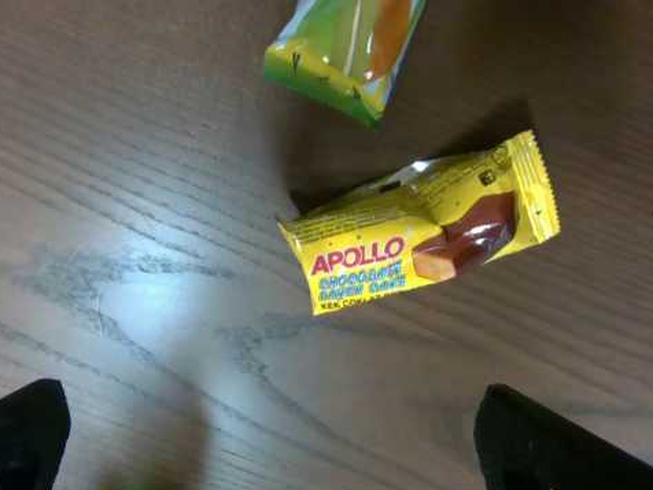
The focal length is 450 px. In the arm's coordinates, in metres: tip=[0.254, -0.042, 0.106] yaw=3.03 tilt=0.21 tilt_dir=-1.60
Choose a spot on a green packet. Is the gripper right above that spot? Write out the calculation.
Green packet: pixel (336, 52)
Spot straight below the gripper: (271, 257)
Offset right in the image ≈ 0.024 m
Offset up in the image ≈ 0.085 m
Image right, in the arm's axes = (cos(yaw), sin(yaw)) = (cos(3.03), sin(3.03)) = (-0.994, 0.111)
Image up, in the arm's axes = (-sin(yaw), cos(yaw)) = (-0.111, -0.994)
Move = offset right · image right + offset up · image up = 0.024 · (-0.994, 0.111) + 0.085 · (-0.111, -0.994) = (-0.033, -0.082) m
Target = tip + move = (0.254, -0.042) + (-0.033, -0.082) = (0.221, -0.124) m
Length of the move = √((-0.033)² + (-0.082)²) = 0.088 m
Lined up (within 0.02 m)? 0.088 ≥ 0.02, so no
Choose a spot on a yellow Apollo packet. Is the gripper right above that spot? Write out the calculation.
Yellow Apollo packet: pixel (461, 210)
Spot straight below the gripper: (271, 257)
Offset right in the image ≈ 0.075 m
Offset up in the image ≈ 0.028 m
Image right, in the arm's axes = (cos(yaw), sin(yaw)) = (cos(3.03), sin(3.03)) = (-0.994, 0.111)
Image up, in the arm's axes = (-sin(yaw), cos(yaw)) = (-0.111, -0.994)
Move = offset right · image right + offset up · image up = 0.075 · (-0.994, 0.111) + 0.028 · (-0.111, -0.994) = (-0.078, -0.020) m
Target = tip + move = (0.254, -0.042) + (-0.078, -0.020) = (0.176, -0.062) m
Length of the move = √((-0.078)² + (-0.020)²) = 0.081 m
Lined up (within 0.02 m)? 0.081 ≥ 0.02, so no
